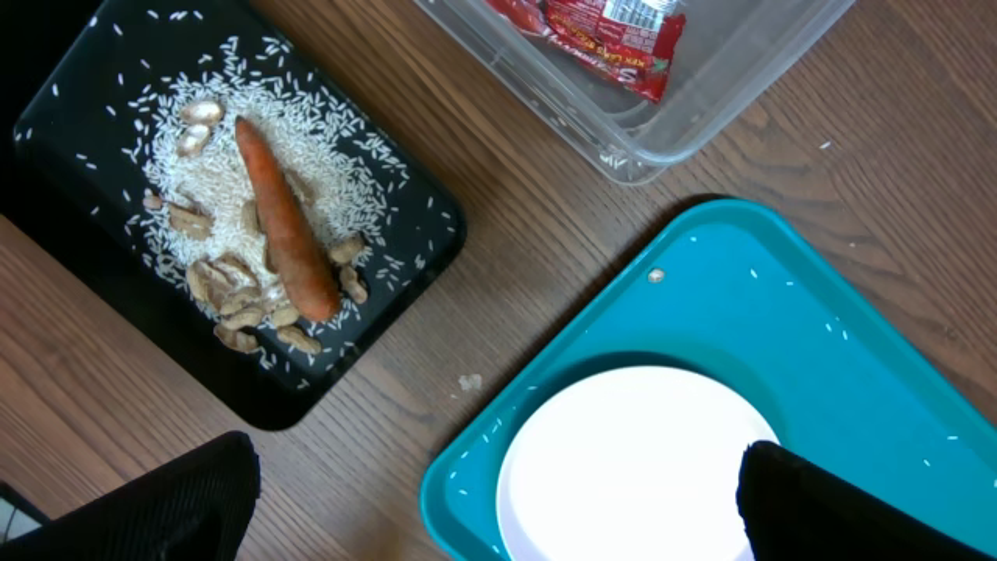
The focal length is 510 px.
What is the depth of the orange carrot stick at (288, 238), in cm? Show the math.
Physical size ≈ 12.8 cm
Opposite edges: (235, 127), (327, 319)
Apparent size = sqrt((327 - 235)^2 + (319 - 127)^2) = 213 px
Distance = focal length * physical size / apparent size = 510 * 12.8 / 213 = 30.6 cm
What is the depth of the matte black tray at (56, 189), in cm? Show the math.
Physical size ≈ 19.3 cm
Opposite edges: (93, 290), (297, 52)
Apparent size = sqrt((297 - 93)^2 + (290 - 52)^2) = 313 px
Distance = focal length * physical size / apparent size = 510 * 19.3 / 313 = 31.4 cm
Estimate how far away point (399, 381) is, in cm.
33.9
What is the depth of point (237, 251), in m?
0.317
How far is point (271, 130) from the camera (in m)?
0.307
